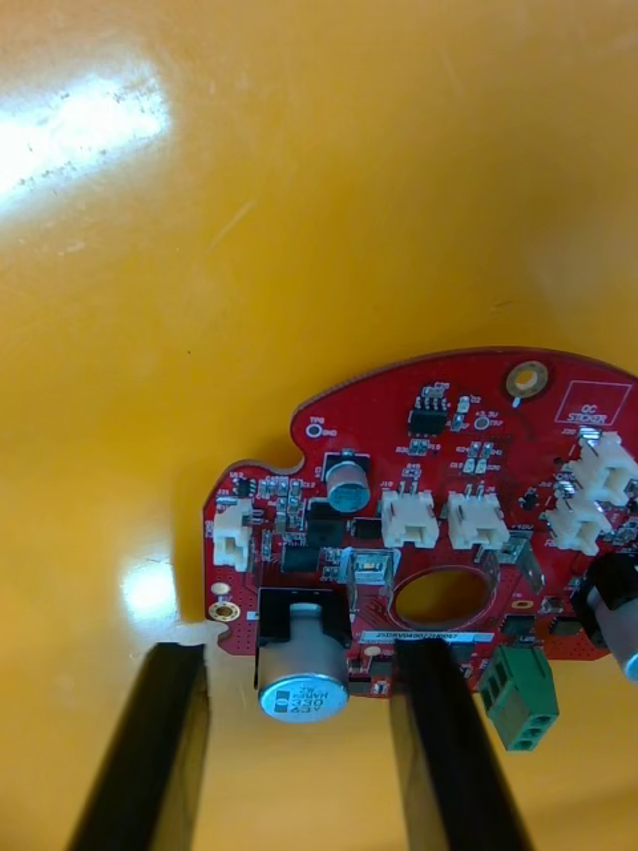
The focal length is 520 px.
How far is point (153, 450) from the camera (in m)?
0.094
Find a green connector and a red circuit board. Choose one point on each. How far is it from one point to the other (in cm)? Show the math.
Green connector: at (519, 693), depth ~ 10.4 cm
Red circuit board: at (534, 444), depth ~ 8.1 cm
Offset across the image ~ 5.2 cm
Depth offset = 10.4 - 8.1 = 2.3 cm
Total distance = sqrt(offset across the image**2 + depth offset**2) = sqrt(5.2**2 + 2.3**2) = 5.7 cm
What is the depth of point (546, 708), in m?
0.101
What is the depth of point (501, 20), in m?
0.069
